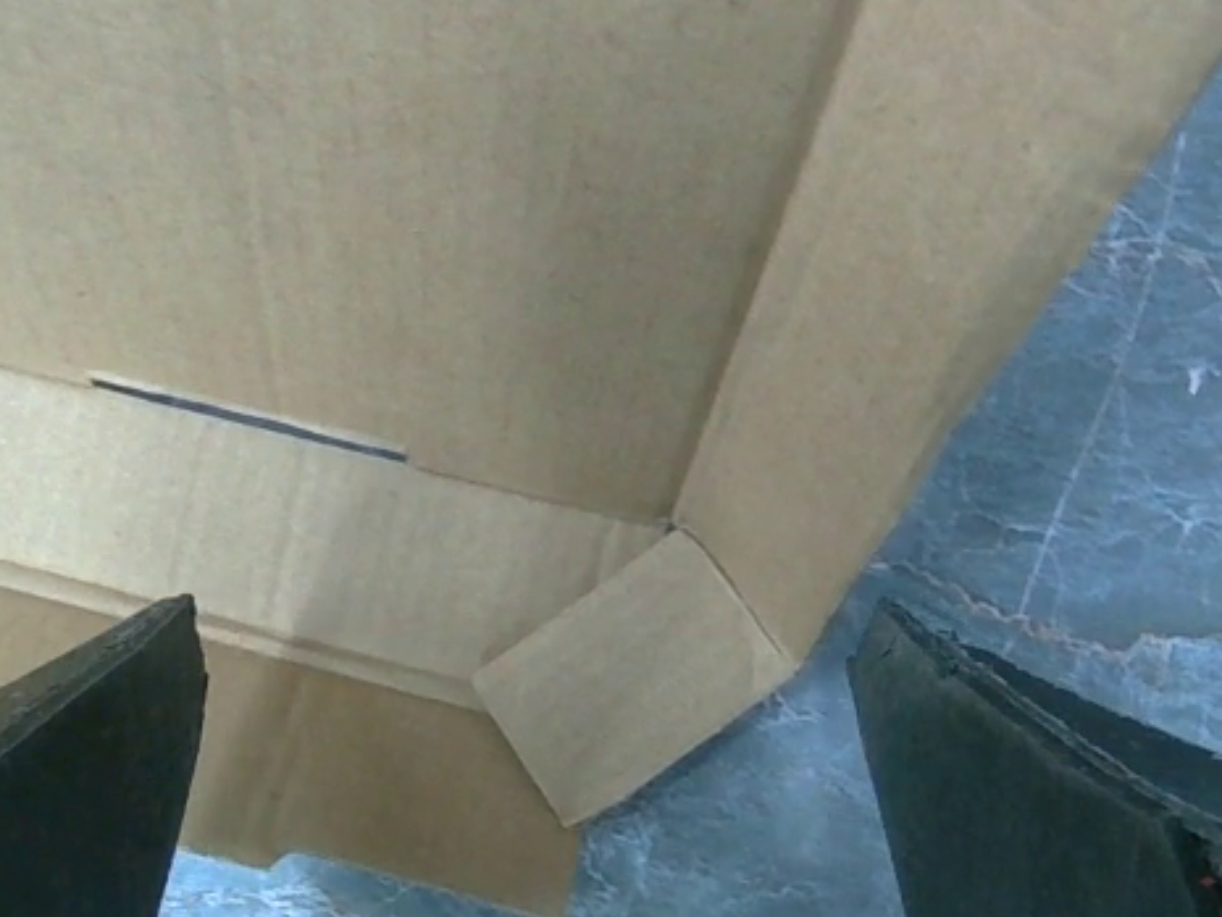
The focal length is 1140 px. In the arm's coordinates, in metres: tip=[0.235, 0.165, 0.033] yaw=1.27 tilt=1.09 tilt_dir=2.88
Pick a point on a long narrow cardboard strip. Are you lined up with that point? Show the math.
Long narrow cardboard strip: at (377, 560)
Spot straight below the gripper: (537, 631)
Error right in the picture ≈ -0.025 m
Error up in the picture ≈ 0.011 m
Picture right, in the arm's axes = (cos(yaw), sin(yaw)) = (cos(1.27), sin(1.27)) = (0.296, 0.955)
Picture up, in the arm's axes = (-sin(yaw), cos(yaw)) = (-0.955, 0.296)
Move = error right · picture right + error up · picture up = -0.025 · (0.296, 0.955) + 0.011 · (-0.955, 0.296) = (-0.018, -0.021) m
Goal = tip + move = (0.235, 0.165) + (-0.018, -0.021) = (0.217, 0.144) m
Length of the move = √((-0.018)² + (-0.021)²) = 0.028 m
Lined up (within 0.02 m)? 0.028 ≥ 0.02, so no
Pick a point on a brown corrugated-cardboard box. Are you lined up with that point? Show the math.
Brown corrugated-cardboard box: at (440, 227)
Spot straight below the gripper: (537, 631)
Error right in the picture ≈ -0.008 m
Error up in the picture ≈ 0.042 m
Picture right, in the arm's axes = (cos(yaw), sin(yaw)) = (cos(1.27), sin(1.27)) = (0.296, 0.955)
Picture up, in the arm's axes = (-sin(yaw), cos(yaw)) = (-0.955, 0.296)
Move = error right · picture right + error up · picture up = -0.008 · (0.296, 0.955) + 0.042 · (-0.955, 0.296) = (-0.042, 0.005) m
Goal = tip + move = (0.235, 0.165) + (-0.042, 0.005) = (0.193, 0.170) m
Length of the move = √((-0.042)² + 0.005²) = 0.042 m
Lined up (within 0.02 m)? 0.042 ≥ 0.02, so no
